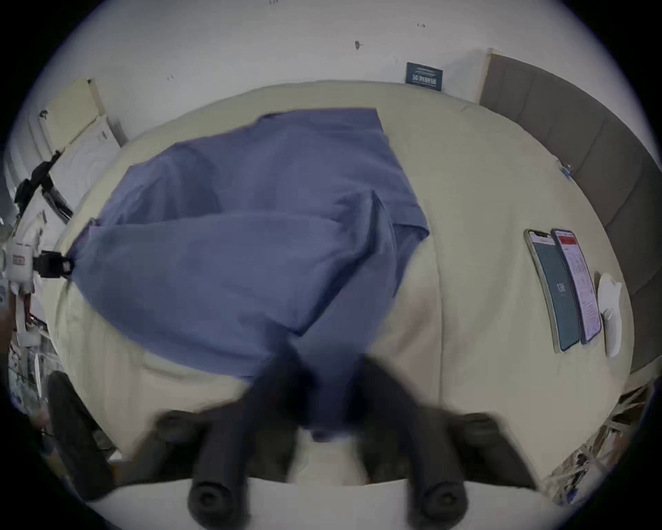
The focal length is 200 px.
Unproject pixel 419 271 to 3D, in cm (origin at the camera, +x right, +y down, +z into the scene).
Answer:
(7.0, 0.5, 14.6)

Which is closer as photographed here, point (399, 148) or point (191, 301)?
point (191, 301)

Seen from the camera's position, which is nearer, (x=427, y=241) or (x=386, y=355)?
(x=386, y=355)

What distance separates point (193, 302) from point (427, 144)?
13.94 inches

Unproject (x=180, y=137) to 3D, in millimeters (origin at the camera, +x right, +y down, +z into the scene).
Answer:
(-533, -454, 456)

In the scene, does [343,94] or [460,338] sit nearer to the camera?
[460,338]

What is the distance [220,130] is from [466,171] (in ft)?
1.745

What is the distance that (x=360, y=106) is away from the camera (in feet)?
1.148

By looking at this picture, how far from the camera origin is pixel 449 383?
0.104 m

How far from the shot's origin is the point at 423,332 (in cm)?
12.4

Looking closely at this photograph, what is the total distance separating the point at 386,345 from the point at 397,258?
0.065m

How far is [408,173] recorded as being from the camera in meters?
0.201

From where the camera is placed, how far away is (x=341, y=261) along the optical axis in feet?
0.471

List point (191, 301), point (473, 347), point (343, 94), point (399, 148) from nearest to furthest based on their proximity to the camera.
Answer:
point (473, 347) → point (191, 301) → point (399, 148) → point (343, 94)

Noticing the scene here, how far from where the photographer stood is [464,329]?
0.396ft

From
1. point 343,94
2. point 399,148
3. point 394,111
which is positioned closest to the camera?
point 399,148

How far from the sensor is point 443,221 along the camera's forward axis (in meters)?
0.167

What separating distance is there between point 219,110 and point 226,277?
93.5 cm

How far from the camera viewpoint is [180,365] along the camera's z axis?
0.390 ft

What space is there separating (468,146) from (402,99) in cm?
30.7

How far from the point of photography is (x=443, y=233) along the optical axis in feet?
0.526

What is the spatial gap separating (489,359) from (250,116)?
641 mm

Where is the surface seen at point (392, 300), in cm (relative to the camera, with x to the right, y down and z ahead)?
(4.4, 2.5, 13.5)
